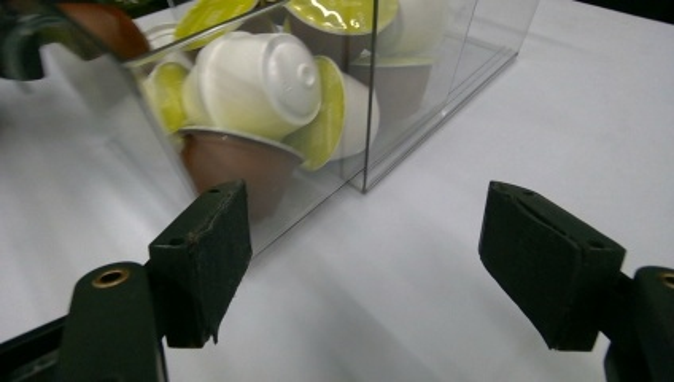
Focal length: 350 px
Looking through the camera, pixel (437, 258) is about 16 cm away.
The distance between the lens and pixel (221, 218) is 8 cm.
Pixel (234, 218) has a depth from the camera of 9 cm.
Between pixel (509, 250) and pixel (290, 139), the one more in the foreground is pixel (509, 250).
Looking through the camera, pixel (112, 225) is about 17 cm away.
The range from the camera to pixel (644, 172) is 19 cm.
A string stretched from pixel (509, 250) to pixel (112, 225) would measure 18 cm.
